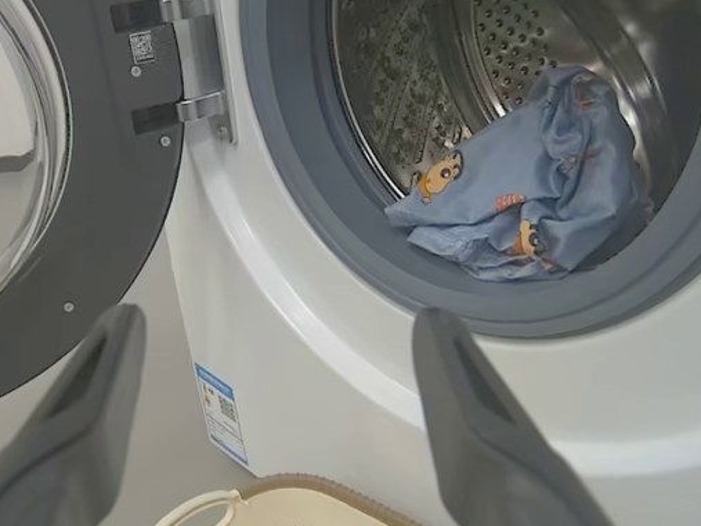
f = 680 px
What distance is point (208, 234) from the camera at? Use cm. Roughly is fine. 59 cm.
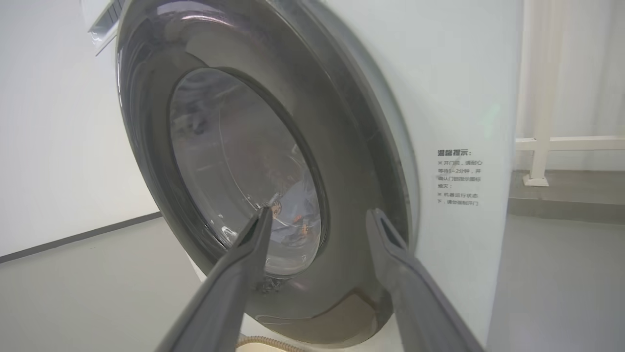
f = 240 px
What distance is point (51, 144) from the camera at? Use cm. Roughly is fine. 136 cm.
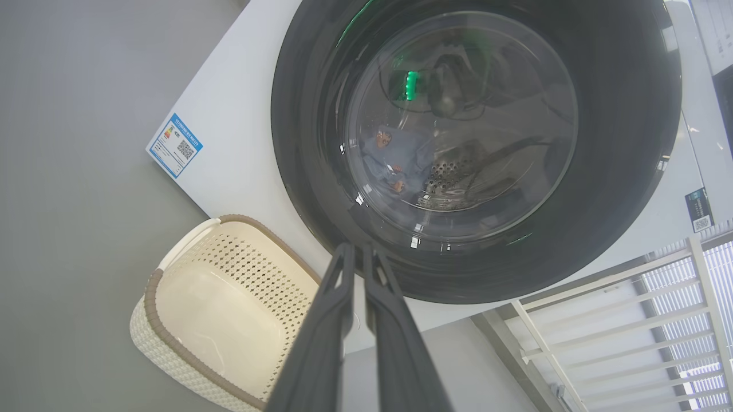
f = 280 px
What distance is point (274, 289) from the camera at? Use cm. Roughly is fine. 54 cm.
